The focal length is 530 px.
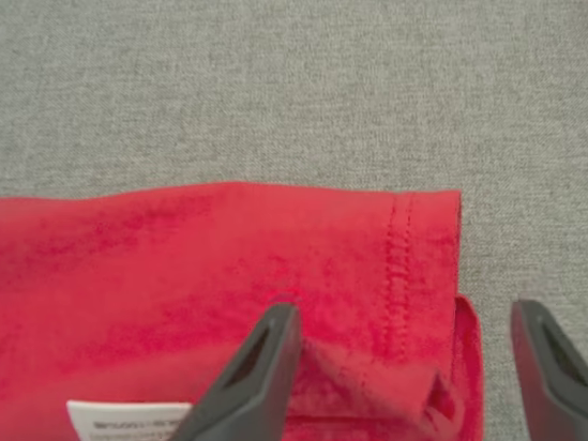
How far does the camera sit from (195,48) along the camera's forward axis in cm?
21.3

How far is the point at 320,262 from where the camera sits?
135 millimetres

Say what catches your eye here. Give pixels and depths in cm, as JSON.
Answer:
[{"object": "white label", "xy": [129, 427], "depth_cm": 12.1}]

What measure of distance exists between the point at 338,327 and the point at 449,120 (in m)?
0.093

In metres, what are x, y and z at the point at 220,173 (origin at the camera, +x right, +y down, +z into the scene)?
(-0.024, -0.015, 0.185)

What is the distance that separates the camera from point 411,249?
13.0cm

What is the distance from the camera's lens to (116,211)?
160 millimetres

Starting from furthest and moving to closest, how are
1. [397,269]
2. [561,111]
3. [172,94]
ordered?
1. [172,94]
2. [561,111]
3. [397,269]

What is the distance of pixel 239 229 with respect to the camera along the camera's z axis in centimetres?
14.8

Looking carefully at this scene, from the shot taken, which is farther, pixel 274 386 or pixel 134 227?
pixel 134 227

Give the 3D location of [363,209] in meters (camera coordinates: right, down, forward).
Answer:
(0.018, -0.003, 0.140)

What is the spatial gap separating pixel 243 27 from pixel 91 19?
0.061 meters

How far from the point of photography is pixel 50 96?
0.693ft

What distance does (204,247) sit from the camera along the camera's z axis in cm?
14.8

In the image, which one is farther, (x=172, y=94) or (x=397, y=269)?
(x=172, y=94)

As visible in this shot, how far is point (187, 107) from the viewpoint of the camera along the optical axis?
7.87 inches

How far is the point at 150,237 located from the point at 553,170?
0.423 ft

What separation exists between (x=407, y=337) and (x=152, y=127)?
122 millimetres
